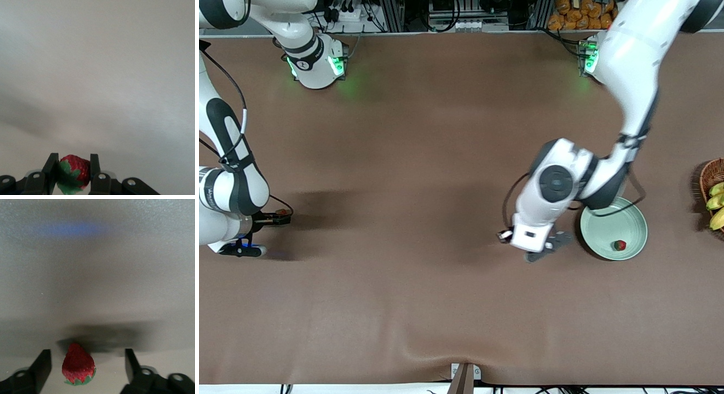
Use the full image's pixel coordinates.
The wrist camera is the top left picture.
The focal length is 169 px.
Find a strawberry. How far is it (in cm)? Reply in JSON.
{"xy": [73, 174], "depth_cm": 13.5}
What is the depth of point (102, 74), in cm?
23.8
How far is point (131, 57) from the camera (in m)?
0.24
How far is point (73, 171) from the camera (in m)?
0.14
